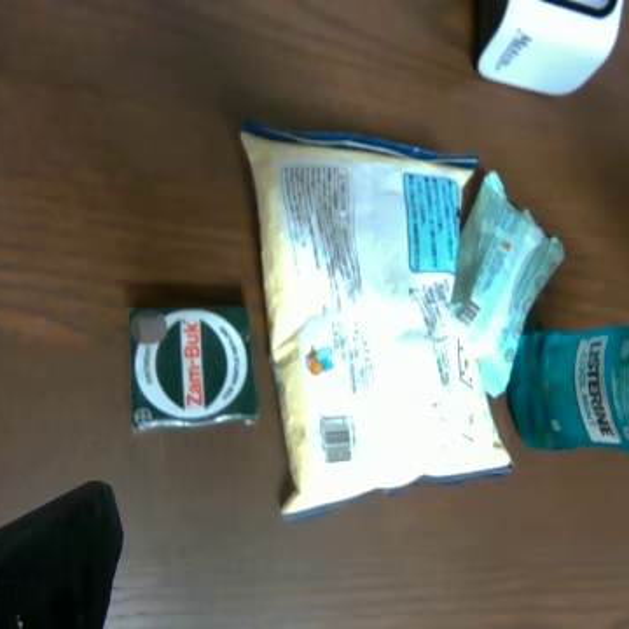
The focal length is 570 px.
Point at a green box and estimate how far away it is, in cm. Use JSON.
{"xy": [191, 369], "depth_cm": 29.1}
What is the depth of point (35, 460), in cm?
28.2
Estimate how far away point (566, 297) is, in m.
0.412
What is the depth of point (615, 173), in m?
0.448
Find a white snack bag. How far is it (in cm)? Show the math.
Position in the image: (366, 332)
Edge pixels: (359, 142), (396, 486)
Size in pixels = sqrt((396 - 359)^2 + (486 - 142)^2) = 346 px
True size ≈ 18.9 cm
Depth = focal length * true size / size in pixels = 570 * 18.9 / 346 = 31.1 cm
